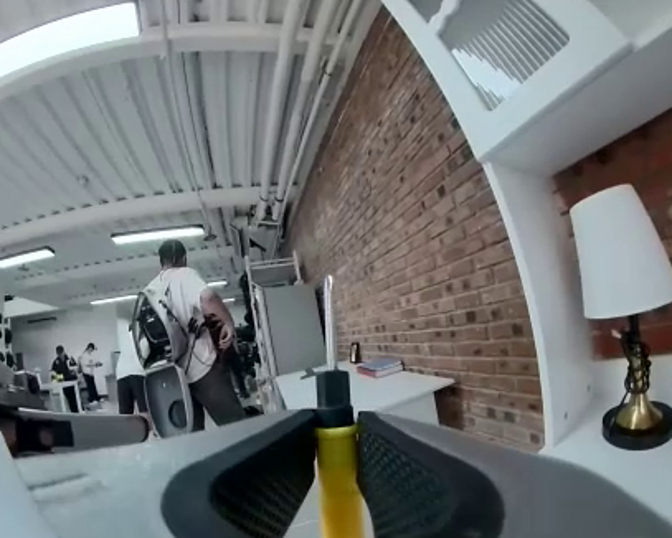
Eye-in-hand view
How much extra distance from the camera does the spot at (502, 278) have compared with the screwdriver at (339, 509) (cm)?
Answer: 59.2 cm.
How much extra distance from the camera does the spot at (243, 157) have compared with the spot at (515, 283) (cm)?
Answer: 182.9 cm.
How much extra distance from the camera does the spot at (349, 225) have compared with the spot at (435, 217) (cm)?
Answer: 73.8 cm.
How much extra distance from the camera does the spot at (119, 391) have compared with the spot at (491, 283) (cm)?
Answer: 143.0 cm.
